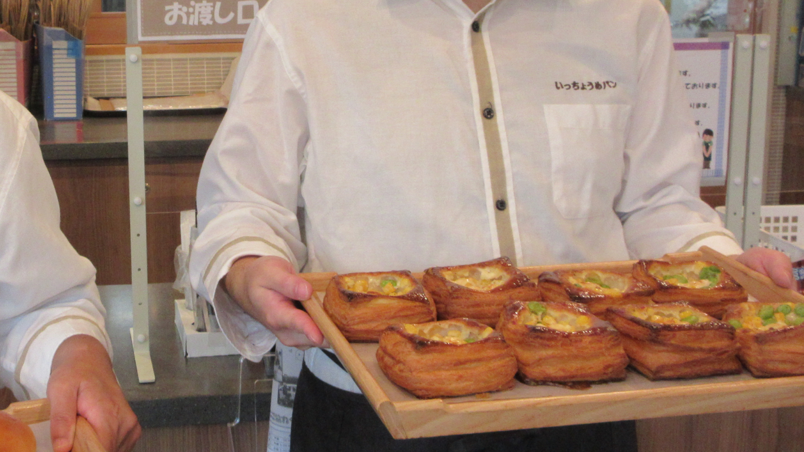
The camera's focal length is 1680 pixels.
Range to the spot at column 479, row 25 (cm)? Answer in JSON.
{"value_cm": 159.2}

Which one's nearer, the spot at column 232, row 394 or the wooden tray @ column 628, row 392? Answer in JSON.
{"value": "wooden tray @ column 628, row 392"}

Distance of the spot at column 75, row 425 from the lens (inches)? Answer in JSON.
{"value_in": 51.0}

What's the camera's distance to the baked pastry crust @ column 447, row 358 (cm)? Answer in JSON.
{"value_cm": 133.8}

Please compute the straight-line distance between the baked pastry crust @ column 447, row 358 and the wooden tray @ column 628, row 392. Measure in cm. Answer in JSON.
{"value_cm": 14.3}

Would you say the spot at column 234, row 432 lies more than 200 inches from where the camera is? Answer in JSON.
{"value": false}

